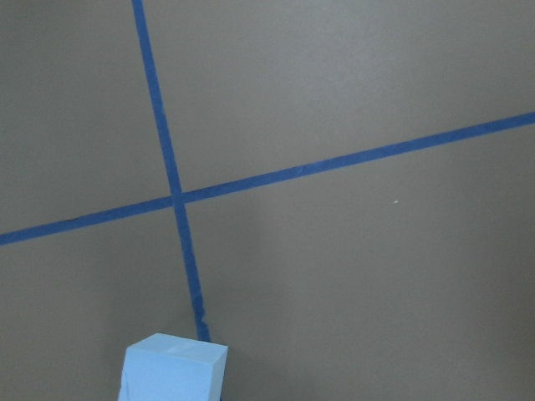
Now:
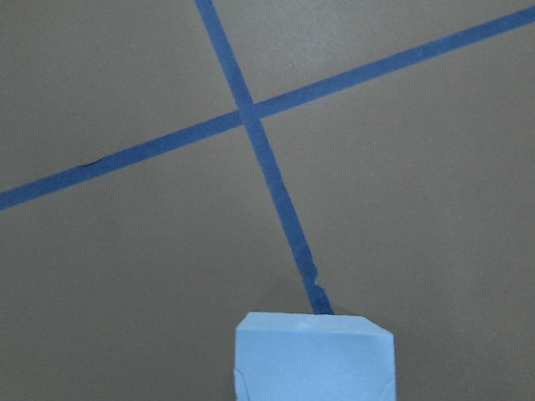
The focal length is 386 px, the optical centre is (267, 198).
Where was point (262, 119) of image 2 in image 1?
[186, 204]
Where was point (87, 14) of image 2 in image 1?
[81, 114]
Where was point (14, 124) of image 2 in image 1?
[24, 186]
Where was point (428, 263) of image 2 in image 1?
[277, 317]
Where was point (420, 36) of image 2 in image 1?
[303, 158]
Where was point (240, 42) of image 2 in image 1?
[180, 147]
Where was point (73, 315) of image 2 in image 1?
[46, 319]
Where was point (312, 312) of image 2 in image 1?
[196, 338]
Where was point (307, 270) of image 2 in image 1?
[198, 310]
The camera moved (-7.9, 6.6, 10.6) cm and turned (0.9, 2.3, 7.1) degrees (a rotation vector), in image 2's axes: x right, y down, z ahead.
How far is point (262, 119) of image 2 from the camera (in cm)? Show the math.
Match in image 1: (186, 204)
Lens distortion: small
Without the rotation = (186, 204) rotated by (-0.9, -2.3, -7.1) degrees = (171, 221)
Parallax in y = 221 - 119 = 102 px
Pixels from centre = 221 - 198 = 23 px
Depth = (focal length * move down - pixels from centre * move ahead) / parallax = (386 * 6.6 - 23 * 10.6) / 102 = (2547.6 - 243.8) / 102 = 2303.8 / 102 = 22.6 cm
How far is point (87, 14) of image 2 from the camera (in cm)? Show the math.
Match in image 1: (81, 114)
Lens distortion: small
Without the rotation = (81, 114) rotated by (-0.9, -2.3, -7.1) degrees = (53, 144)
Parallax in y = 144 - 14 = 130 px
Pixels from centre = 144 - 198 = -54 px
Depth = (focal length * move down - pixels from centre * move ahead) / parallax = (386 * 6.6 - (-54) * 10.6) / 130 = (2547.6 - (-572.4)) / 130 = 3120 / 130 = 24.0 cm
